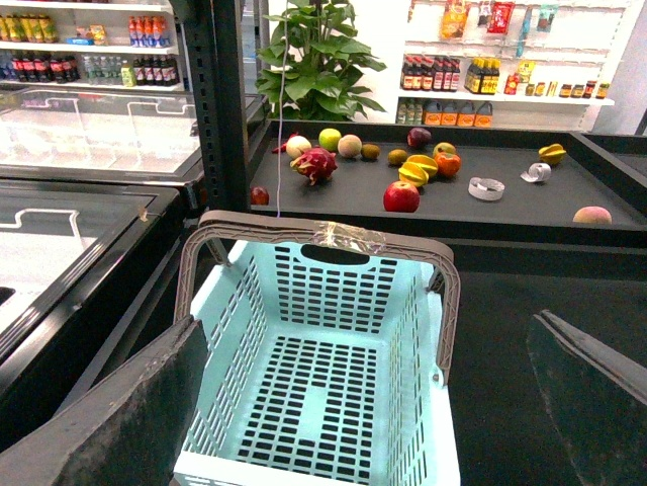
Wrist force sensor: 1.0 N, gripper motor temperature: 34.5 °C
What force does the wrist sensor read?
The wrist force sensor reads 1.0 N.
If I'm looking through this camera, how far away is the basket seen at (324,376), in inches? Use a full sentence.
Relative to the camera, the basket seen at (324,376) sits at a depth of 25.1 inches.
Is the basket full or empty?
Empty
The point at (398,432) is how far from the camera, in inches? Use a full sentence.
Looking through the camera, the point at (398,432) is about 19.4 inches away.
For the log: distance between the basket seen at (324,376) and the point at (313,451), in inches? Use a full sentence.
The real-world distance between the basket seen at (324,376) and the point at (313,451) is approximately 4.9 inches.
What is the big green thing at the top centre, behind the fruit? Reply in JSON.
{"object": "leafy plant"}
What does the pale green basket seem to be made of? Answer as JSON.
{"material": "plastic"}
